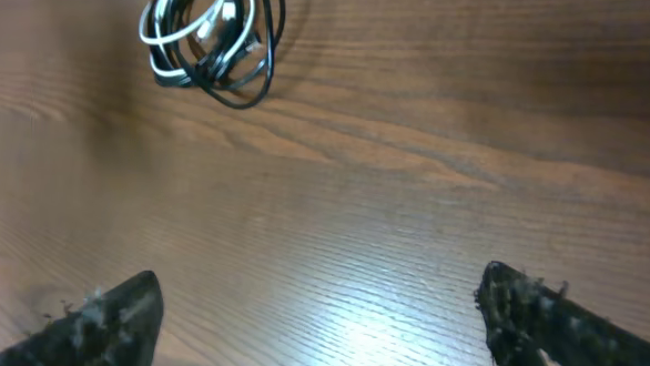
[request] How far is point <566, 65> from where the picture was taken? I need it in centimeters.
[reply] ~20.4cm
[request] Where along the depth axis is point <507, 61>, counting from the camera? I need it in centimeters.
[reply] ~21.7cm
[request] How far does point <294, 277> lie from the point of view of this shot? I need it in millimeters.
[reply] ~269mm
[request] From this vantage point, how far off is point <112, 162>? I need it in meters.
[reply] ~0.370m
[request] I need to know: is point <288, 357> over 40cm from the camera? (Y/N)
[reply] N
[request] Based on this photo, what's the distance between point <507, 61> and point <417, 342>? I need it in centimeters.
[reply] ~18.0cm
